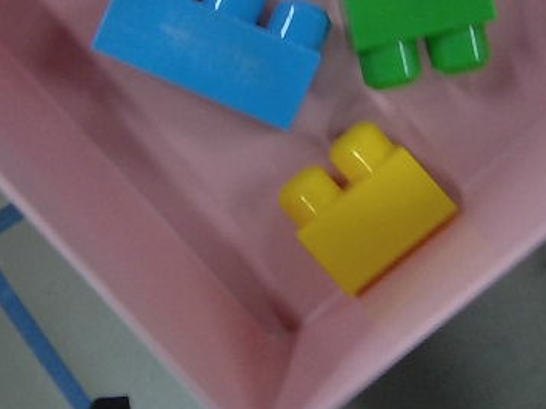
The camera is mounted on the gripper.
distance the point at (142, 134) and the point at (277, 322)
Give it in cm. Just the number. 11.5
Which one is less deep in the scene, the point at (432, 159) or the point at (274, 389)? point at (274, 389)
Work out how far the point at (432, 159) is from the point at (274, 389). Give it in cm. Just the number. 13.5
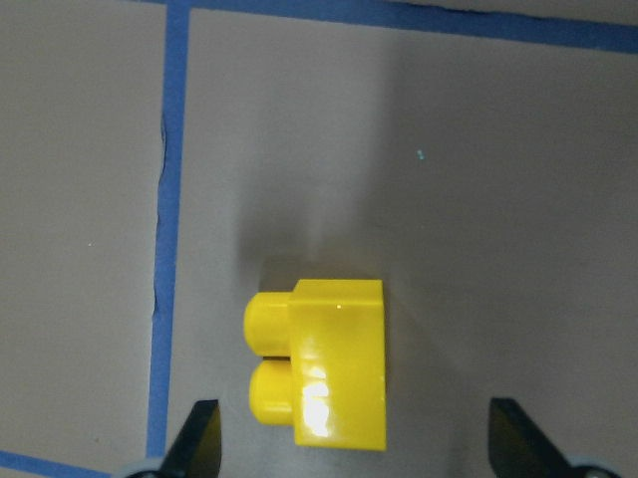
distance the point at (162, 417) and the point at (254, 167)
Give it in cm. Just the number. 12.4
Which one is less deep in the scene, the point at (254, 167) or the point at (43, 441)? point at (254, 167)
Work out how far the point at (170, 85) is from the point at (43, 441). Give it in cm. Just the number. 18.2
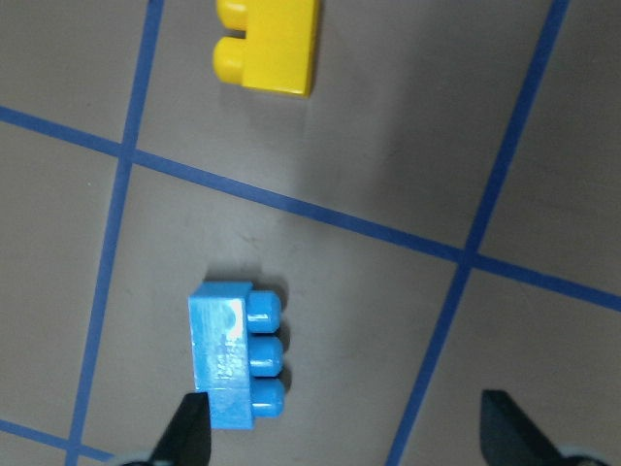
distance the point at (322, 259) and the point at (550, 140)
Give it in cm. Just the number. 16.5
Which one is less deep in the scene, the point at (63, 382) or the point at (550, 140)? point at (550, 140)
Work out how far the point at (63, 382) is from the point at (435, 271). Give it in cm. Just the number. 29.0
